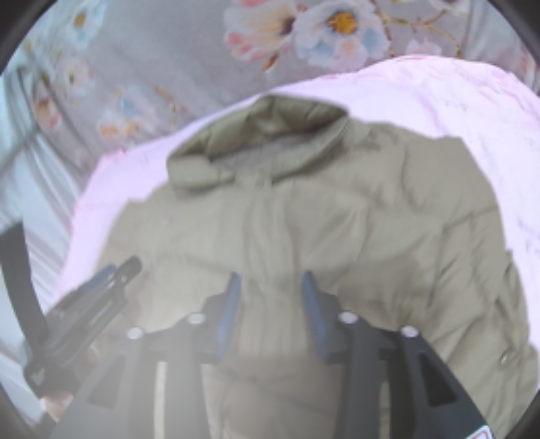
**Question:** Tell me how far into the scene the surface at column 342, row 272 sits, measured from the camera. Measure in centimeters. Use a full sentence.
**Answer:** The image puts the surface at column 342, row 272 at a depth of 12.9 cm.

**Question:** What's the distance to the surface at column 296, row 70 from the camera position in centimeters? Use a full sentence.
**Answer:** The surface at column 296, row 70 has a depth from the camera of 38.9 cm.

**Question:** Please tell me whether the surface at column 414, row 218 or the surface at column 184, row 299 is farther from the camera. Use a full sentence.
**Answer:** Looking at the surface at column 414, row 218 and the surface at column 184, row 299, the one further back is the surface at column 184, row 299.

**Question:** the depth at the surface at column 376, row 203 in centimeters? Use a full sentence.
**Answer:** The surface at column 376, row 203 lies at roughly 15.1 cm from the camera.

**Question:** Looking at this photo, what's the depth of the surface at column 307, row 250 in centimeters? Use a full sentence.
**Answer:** From the lens, the surface at column 307, row 250 is about 14.7 cm away.

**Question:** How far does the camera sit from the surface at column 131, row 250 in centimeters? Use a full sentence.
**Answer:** Along the camera's viewing axis, the surface at column 131, row 250 is 24.5 cm out.

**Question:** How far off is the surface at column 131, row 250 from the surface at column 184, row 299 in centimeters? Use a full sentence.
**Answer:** The surface at column 184, row 299 and the surface at column 131, row 250 are 14.8 cm apart.

